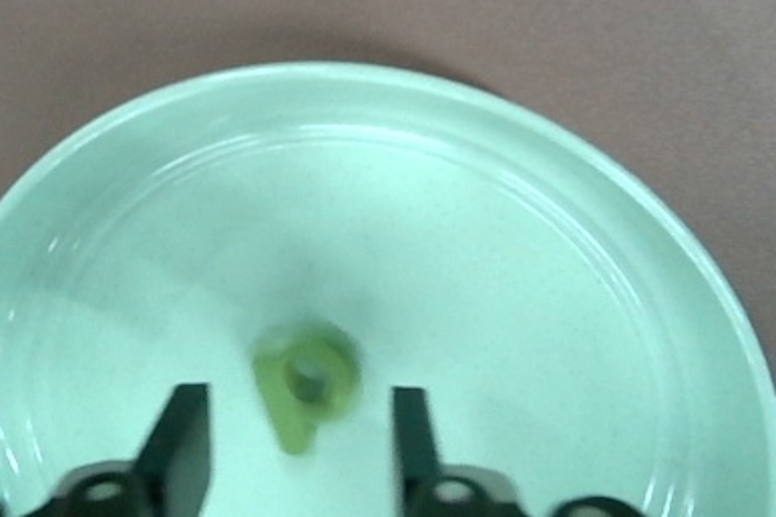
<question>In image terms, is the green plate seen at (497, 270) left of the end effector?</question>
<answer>No</answer>
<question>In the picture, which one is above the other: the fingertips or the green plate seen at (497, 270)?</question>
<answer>The green plate seen at (497, 270)</answer>
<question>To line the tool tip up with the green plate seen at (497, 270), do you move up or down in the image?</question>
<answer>Up</answer>
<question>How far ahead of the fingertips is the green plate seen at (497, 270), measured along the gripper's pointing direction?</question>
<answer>Approx. 16 mm</answer>
